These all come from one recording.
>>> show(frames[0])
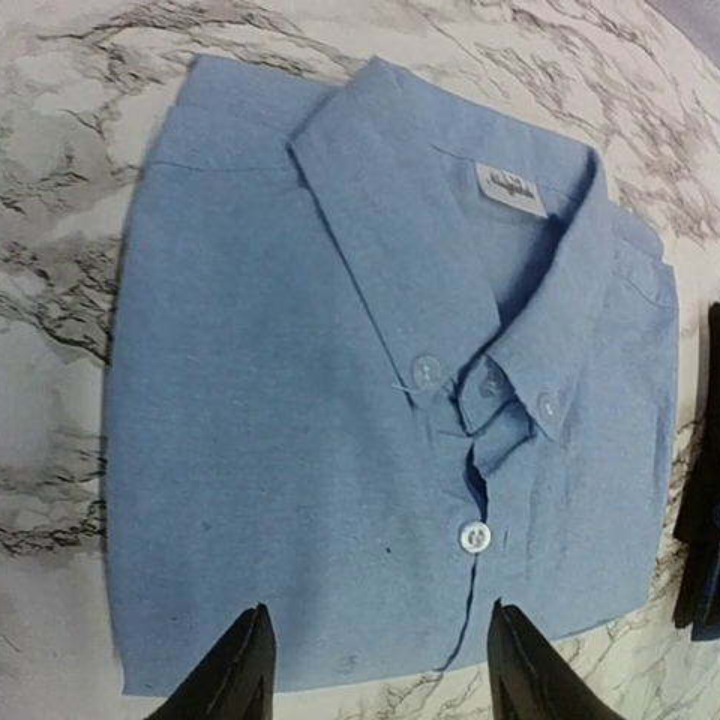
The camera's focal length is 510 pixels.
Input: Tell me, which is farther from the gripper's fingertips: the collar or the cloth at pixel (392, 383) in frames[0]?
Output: collar
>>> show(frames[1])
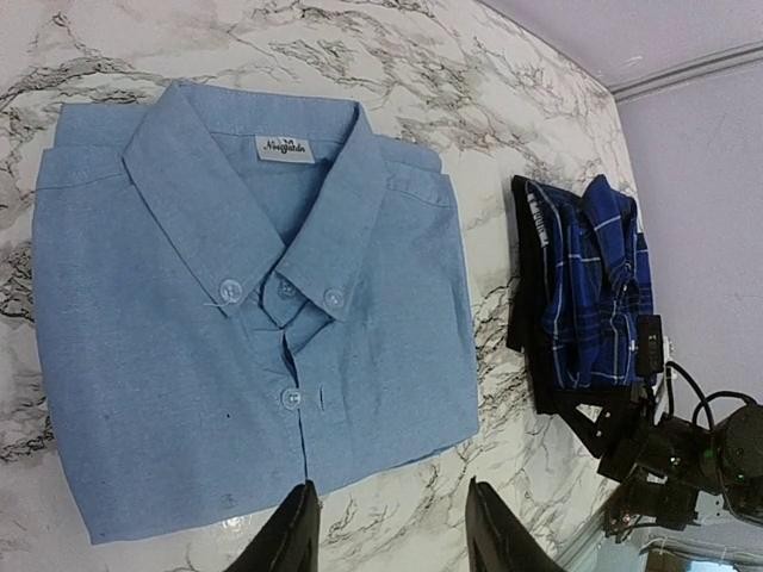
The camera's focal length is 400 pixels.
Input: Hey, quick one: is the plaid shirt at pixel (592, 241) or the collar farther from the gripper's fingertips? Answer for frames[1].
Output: plaid shirt
